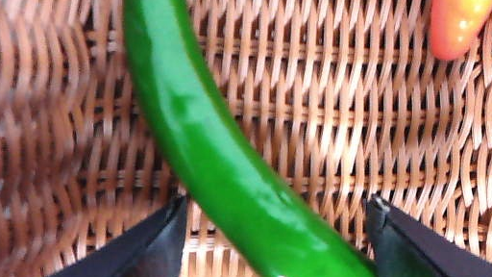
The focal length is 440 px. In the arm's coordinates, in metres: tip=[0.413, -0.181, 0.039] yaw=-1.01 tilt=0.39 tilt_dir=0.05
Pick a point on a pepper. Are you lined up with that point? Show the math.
Pepper: pixel (222, 170)
Spot straight below the gripper: (277, 210)
Gap right in the picture ≈ -0.017 m
Gap up in the picture ≈ 0.014 m
Picture right, in the arm's axes = (cos(yaw), sin(yaw)) = (cos(-1.01), sin(-1.01)) = (0.532, -0.847)
Picture up, in the arm's axes = (-sin(yaw), cos(yaw)) = (0.847, 0.532)
Move = gap right * picture right + gap up * picture up = -0.017 * (0.532, -0.847) + 0.014 * (0.847, 0.532) = (0.003, 0.022) m
New position = tip + move = (0.413, -0.181) + (0.003, 0.022) = (0.416, -0.159) m
Distance to move = sqrt(0.003^2 + 0.022^2) = 0.022 m
Lined up (within 0.02 m)? 0.022 >= 0.02, so no
